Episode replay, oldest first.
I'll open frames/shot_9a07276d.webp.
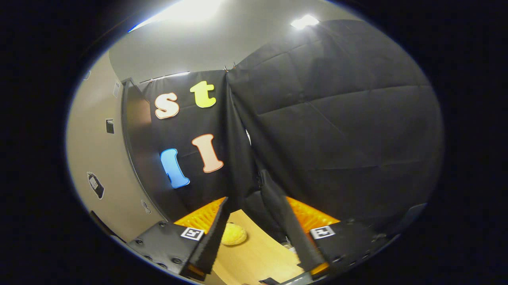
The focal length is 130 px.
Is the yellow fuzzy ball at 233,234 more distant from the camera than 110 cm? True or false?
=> False.
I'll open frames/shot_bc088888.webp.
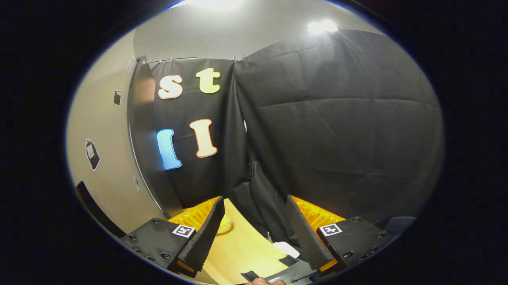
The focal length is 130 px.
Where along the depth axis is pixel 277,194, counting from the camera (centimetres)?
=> 82.1
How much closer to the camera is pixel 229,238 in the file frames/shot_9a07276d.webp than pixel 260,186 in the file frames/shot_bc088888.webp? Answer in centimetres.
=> 45.2
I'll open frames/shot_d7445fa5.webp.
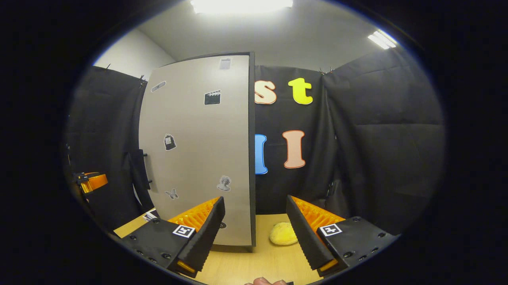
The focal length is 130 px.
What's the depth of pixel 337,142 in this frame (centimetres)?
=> 76.4
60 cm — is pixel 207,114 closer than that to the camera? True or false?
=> True.
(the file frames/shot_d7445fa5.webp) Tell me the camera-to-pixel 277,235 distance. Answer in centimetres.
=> 45.4
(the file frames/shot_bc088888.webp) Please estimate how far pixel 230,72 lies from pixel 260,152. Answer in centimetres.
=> 81.3
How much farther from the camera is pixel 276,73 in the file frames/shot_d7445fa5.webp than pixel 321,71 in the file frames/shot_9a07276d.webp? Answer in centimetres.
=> 43.1
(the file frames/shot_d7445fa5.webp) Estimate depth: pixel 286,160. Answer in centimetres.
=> 85.9
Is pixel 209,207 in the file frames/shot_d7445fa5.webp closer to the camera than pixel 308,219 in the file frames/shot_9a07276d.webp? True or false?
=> False.
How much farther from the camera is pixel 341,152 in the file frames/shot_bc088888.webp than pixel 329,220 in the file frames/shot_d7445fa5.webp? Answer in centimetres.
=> 39.6
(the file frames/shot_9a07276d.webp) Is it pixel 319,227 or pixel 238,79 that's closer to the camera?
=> pixel 319,227
